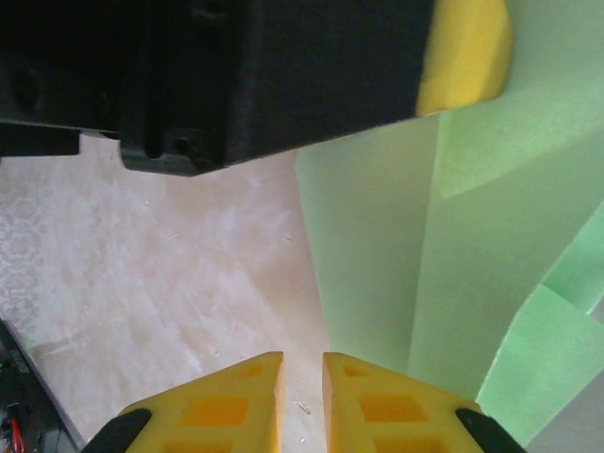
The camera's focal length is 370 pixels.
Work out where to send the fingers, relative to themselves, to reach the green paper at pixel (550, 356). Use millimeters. Right by 58 mm, then up by 8 mm, then back by 3 mm
